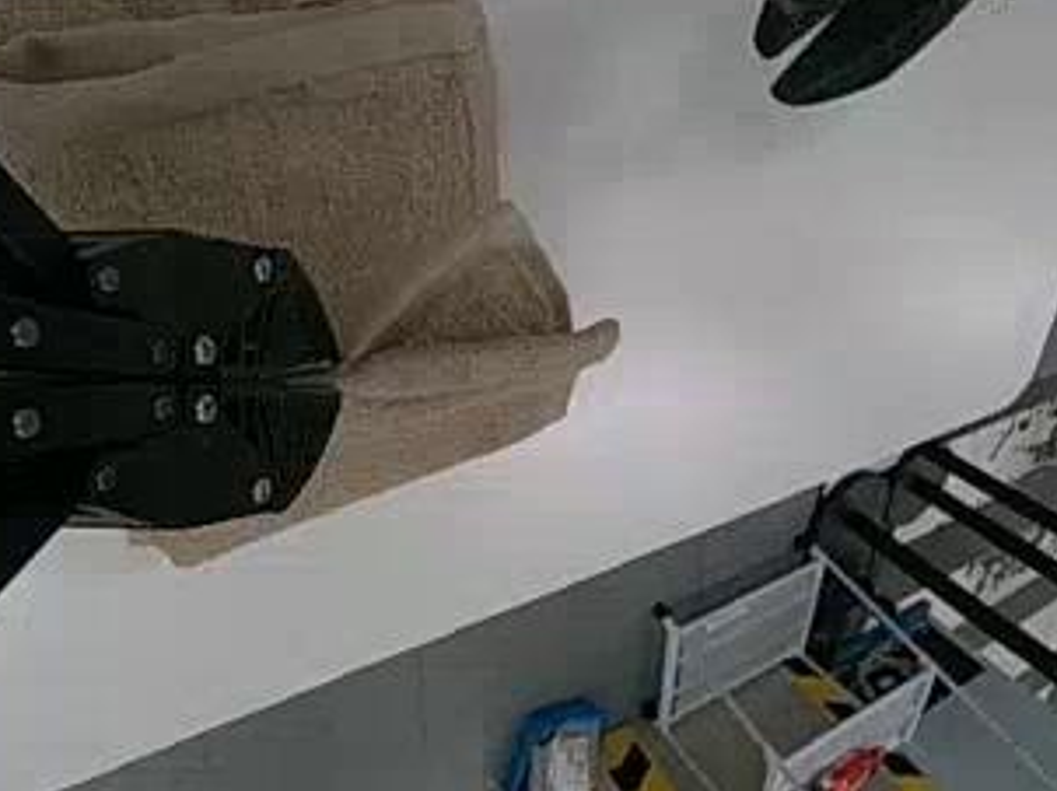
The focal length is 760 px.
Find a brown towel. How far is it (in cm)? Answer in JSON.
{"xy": [285, 127], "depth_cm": 27.4}
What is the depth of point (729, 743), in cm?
209.4
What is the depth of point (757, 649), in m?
2.21
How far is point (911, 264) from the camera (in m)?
0.54
